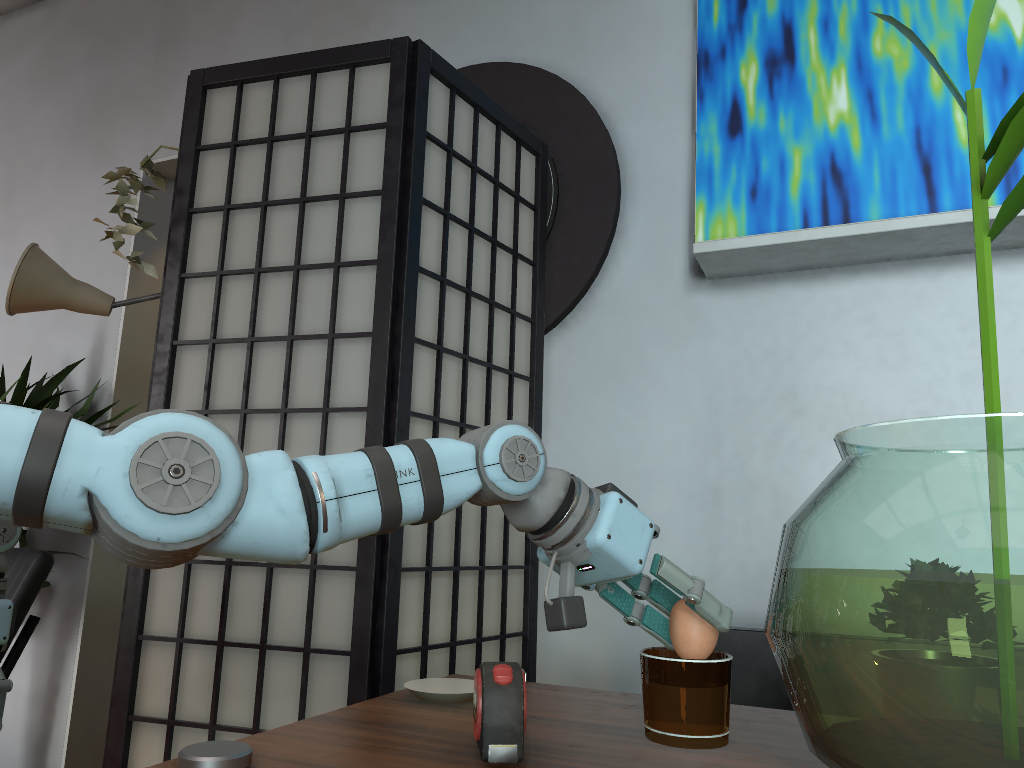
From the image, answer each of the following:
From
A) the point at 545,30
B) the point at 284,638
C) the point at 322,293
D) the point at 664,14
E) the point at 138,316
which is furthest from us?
the point at 138,316

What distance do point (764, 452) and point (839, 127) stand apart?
573mm

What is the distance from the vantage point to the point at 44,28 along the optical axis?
2533 millimetres

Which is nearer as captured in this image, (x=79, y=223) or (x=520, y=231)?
(x=520, y=231)

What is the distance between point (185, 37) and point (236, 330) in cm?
145.2

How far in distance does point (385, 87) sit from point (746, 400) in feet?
2.695

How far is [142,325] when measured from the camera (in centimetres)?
217.6

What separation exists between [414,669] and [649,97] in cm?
119.3

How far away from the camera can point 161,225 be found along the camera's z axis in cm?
225.4

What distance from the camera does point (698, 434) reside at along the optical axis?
1.442 metres

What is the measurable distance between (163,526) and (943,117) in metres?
1.323

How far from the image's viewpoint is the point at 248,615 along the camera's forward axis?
1127mm

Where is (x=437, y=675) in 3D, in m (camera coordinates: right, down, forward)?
(-0.111, 0.435, 1.168)

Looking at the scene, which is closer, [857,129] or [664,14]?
[857,129]

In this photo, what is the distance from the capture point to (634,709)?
31.04 inches

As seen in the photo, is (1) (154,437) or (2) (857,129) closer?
(1) (154,437)

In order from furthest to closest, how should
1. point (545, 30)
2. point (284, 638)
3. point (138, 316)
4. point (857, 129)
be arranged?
point (138, 316) → point (545, 30) → point (857, 129) → point (284, 638)

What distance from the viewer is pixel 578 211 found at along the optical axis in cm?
159.6

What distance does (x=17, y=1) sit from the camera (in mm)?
2574

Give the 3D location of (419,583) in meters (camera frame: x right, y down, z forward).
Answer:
(-0.136, 0.294, 1.151)

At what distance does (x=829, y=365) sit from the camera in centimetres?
137.3

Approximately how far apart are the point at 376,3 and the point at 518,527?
5.766 feet

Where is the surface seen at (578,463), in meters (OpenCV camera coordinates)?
(0.130, 0.155, 1.524)
